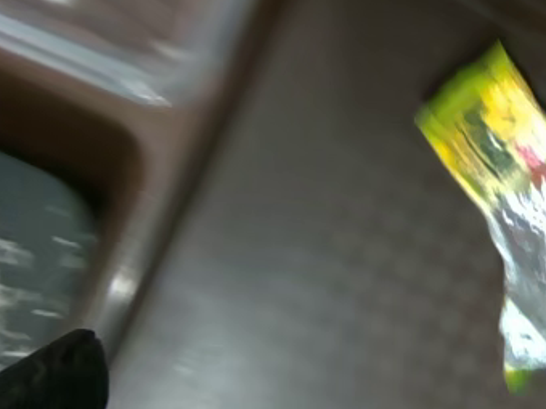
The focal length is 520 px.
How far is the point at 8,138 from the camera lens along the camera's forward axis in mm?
262

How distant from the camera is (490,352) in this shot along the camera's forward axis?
272mm

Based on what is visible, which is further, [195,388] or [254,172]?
[195,388]

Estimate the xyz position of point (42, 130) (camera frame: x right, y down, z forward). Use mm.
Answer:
(-109, -36, 260)

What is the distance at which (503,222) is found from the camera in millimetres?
255

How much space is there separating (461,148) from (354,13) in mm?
84

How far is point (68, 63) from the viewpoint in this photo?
253 mm

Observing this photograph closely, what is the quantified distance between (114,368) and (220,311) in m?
0.062

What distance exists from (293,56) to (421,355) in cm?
16.8

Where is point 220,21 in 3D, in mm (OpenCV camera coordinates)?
(-24, -87, 245)

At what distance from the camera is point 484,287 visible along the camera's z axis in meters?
0.265

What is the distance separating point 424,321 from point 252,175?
117mm

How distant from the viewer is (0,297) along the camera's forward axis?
0.276 m

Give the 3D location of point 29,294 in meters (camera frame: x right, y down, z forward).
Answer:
(-0.119, 0.044, 0.274)

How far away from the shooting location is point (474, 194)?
25.2 centimetres

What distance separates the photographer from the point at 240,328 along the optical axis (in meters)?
0.275

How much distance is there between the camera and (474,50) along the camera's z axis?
243 millimetres

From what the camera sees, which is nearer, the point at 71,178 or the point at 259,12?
the point at 259,12

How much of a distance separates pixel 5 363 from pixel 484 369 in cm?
24.7

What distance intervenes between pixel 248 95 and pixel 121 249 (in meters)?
0.098

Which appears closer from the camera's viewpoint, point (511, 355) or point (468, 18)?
point (468, 18)
